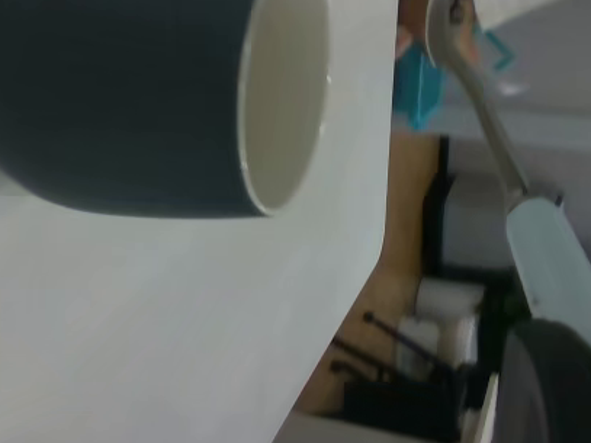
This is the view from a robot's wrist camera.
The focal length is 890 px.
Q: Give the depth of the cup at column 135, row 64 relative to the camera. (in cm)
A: The camera is 23.5 cm from the cup at column 135, row 64.
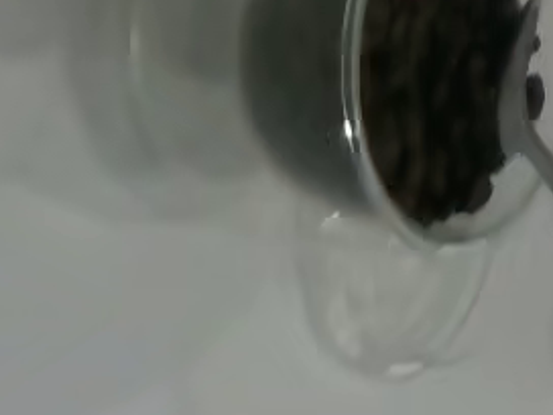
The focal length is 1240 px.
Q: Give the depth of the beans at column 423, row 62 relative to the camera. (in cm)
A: The camera is 27.7 cm from the beans at column 423, row 62.
